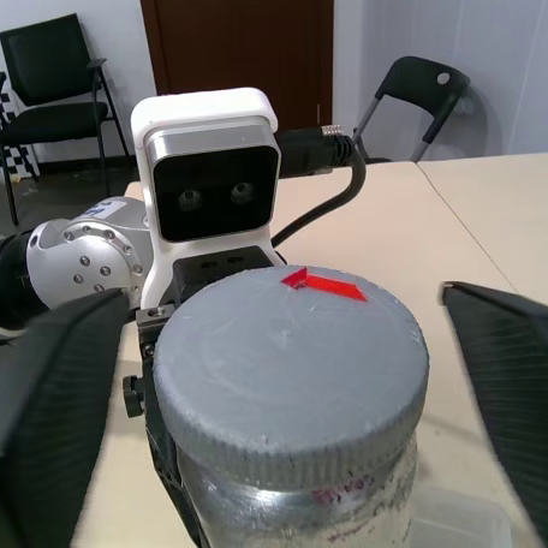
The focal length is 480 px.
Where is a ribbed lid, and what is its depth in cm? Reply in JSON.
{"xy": [290, 388], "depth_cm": 7.4}
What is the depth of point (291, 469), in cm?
6.8
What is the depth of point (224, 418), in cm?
7.1
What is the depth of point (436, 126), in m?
1.12
